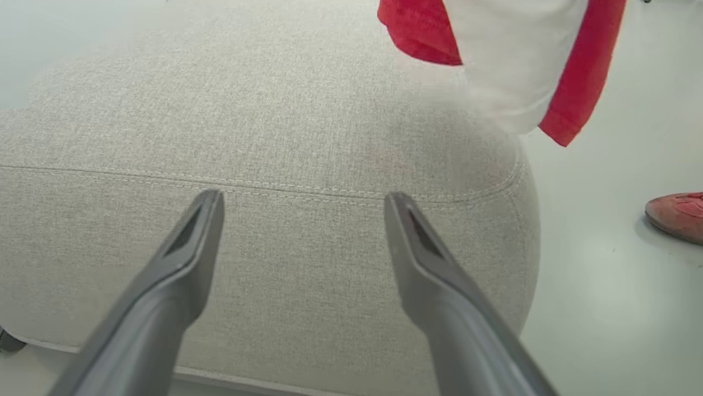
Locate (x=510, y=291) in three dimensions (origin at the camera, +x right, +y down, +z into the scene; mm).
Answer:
(113, 67, 310)

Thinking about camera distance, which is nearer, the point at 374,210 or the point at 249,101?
the point at 374,210

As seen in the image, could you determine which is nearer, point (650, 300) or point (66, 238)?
point (66, 238)

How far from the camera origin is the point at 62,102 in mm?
324

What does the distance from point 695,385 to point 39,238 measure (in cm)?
71.9

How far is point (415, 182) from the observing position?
289 millimetres

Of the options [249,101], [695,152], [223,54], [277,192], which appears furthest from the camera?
[695,152]

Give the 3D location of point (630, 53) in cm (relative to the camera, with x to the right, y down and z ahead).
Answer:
(96.5, -50.4, 149.7)

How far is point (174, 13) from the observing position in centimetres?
50.8

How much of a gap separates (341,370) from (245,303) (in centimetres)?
10.4

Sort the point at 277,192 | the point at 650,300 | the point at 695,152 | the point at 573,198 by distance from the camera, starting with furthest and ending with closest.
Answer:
1. the point at 695,152
2. the point at 573,198
3. the point at 650,300
4. the point at 277,192

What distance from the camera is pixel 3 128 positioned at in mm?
306

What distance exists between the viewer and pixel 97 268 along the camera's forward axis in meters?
0.298

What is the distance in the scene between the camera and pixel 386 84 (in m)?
0.354

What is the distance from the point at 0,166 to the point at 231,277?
0.216m

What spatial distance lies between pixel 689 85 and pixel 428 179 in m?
1.400

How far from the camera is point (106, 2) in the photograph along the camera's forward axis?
849mm

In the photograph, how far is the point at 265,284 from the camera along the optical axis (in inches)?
11.47

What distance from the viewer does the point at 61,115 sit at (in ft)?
1.024

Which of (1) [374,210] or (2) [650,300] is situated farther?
(2) [650,300]

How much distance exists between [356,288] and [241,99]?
0.588 ft

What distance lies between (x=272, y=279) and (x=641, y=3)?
2.584 metres

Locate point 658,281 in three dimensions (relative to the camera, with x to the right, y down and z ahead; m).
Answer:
(0.451, 0.122, 0.653)
